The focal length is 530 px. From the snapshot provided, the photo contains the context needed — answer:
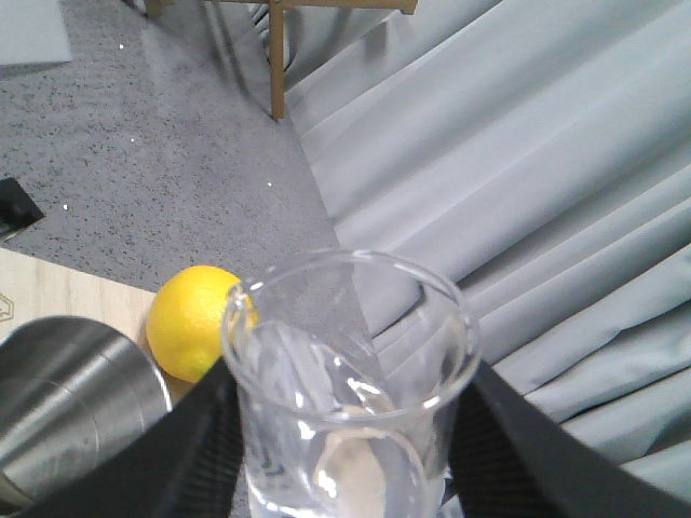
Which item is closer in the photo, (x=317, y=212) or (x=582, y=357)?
(x=582, y=357)

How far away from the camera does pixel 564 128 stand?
62.7 cm

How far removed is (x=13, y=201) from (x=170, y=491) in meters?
0.155

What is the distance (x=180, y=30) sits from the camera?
28.64 inches

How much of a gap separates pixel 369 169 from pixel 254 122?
18.0 cm

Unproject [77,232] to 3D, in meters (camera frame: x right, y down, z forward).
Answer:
(-0.188, -0.010, 0.367)

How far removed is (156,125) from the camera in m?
0.535

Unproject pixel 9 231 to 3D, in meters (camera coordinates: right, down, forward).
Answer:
(-0.118, -0.006, 0.185)

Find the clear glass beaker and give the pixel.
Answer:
(351, 400)

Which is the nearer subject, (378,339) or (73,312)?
(378,339)

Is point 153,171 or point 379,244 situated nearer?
point 153,171

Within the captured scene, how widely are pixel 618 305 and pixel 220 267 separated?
38.2 centimetres

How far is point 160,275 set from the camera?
0.412 metres

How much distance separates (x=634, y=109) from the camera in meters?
0.582

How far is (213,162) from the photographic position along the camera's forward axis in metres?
0.589

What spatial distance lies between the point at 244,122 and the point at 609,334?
1.699ft

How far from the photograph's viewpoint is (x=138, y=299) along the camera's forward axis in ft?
1.150

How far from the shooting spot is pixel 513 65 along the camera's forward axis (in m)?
0.700
